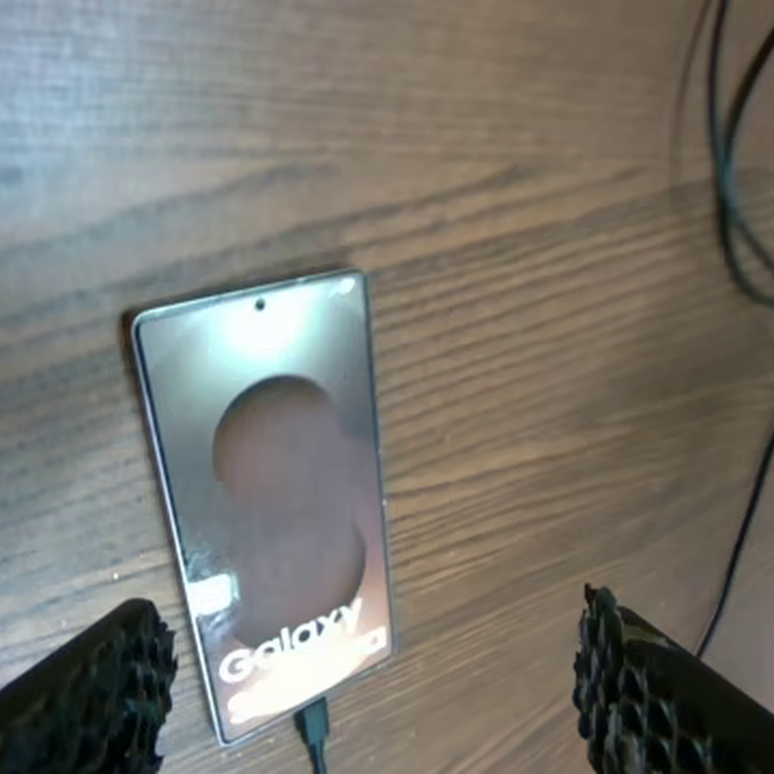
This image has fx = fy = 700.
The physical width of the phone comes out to 8 centimeters.
